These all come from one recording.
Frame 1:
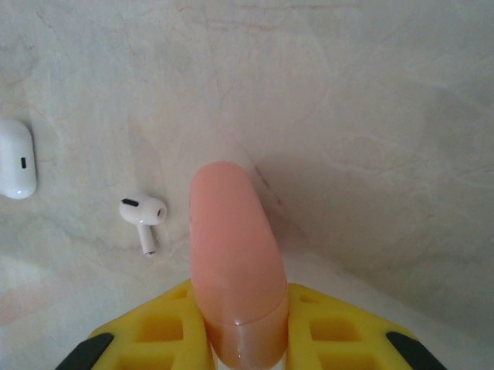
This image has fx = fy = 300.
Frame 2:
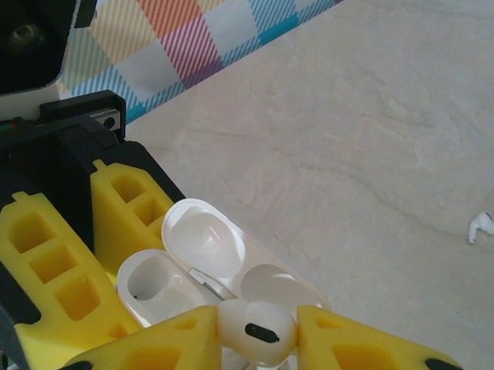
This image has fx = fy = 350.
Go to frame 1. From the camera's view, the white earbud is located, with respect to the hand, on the left.
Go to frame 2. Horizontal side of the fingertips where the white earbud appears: right
